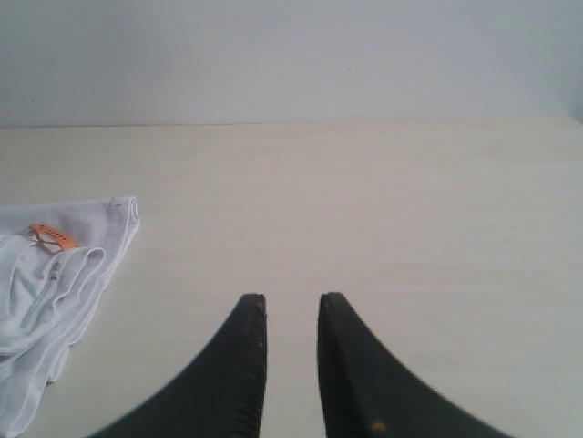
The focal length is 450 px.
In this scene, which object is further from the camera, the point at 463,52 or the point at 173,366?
the point at 463,52

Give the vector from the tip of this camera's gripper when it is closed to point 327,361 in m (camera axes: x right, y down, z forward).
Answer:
(0.007, 0.002, -0.020)

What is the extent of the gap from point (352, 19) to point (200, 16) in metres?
0.20

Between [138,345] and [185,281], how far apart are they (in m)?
0.07

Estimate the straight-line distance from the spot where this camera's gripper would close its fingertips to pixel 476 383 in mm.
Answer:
241

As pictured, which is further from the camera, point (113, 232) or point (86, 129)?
point (86, 129)

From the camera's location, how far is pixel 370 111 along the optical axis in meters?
0.67

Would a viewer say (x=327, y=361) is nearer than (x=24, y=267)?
Yes

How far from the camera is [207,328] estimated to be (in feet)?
1.15

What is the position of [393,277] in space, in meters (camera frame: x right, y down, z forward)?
(0.090, 0.066, 0.392)

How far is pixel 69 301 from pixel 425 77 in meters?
0.52

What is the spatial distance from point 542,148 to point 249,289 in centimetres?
44.0

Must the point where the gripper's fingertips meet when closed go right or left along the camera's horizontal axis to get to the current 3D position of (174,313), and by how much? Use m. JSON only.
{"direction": "left", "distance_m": 0.094}

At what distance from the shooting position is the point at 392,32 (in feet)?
1.96

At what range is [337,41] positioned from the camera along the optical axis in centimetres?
60.3

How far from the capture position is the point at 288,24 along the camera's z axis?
591 millimetres

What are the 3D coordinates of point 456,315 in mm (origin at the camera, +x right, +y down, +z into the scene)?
(131, 89, 356)

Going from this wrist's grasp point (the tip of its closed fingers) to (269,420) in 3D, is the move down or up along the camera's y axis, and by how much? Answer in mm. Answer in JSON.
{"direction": "down", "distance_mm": 104}

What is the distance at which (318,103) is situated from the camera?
2.157 ft

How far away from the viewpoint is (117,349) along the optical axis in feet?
1.09

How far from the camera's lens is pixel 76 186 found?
20.84 inches

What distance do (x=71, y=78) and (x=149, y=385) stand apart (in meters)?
0.49

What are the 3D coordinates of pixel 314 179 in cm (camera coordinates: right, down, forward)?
(3.0, -2.7, 53.5)

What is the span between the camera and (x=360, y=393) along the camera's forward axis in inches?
2.84

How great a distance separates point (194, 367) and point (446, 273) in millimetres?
352

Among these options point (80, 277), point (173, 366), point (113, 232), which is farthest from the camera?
point (113, 232)

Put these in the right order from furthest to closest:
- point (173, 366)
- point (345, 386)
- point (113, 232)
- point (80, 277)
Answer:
point (113, 232), point (80, 277), point (173, 366), point (345, 386)
